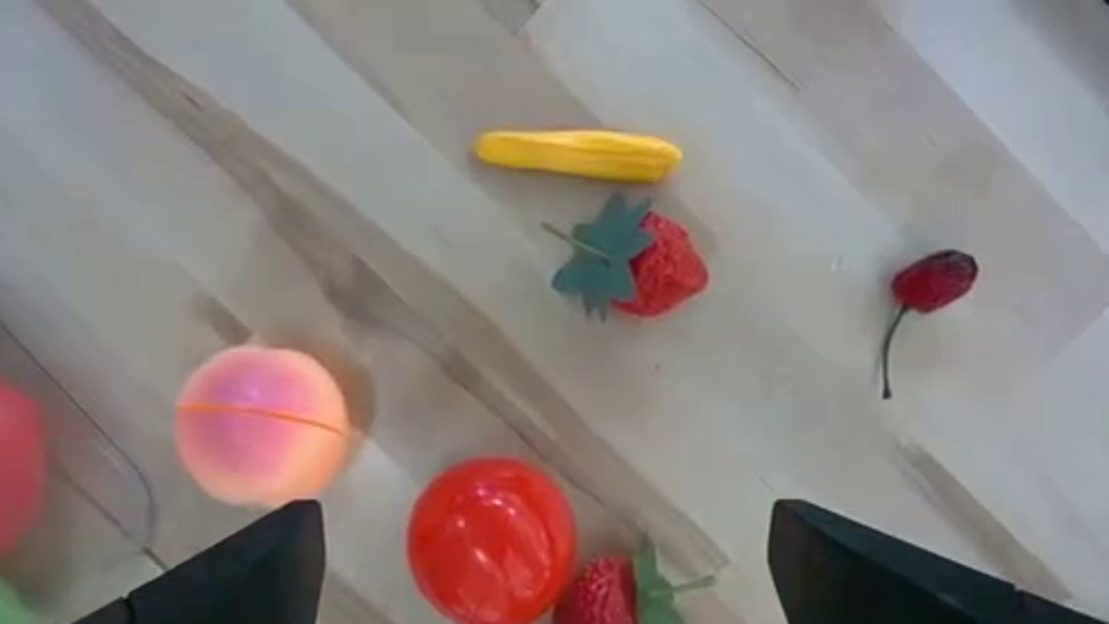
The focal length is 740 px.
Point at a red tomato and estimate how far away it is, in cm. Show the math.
Location: (490, 541)
Edge pixels: (407, 544), (577, 544)
Size in the image = 577 - 407 = 170 px
Physical size ≈ 5.3 cm
Distance = focal length × physical size / size in the image = 740 × 5.3 / 170 = 23.1 cm
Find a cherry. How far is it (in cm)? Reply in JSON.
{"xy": [933, 282], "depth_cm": 23.5}
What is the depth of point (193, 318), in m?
0.26
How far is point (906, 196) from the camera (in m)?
0.25
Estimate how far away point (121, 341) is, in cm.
25.7
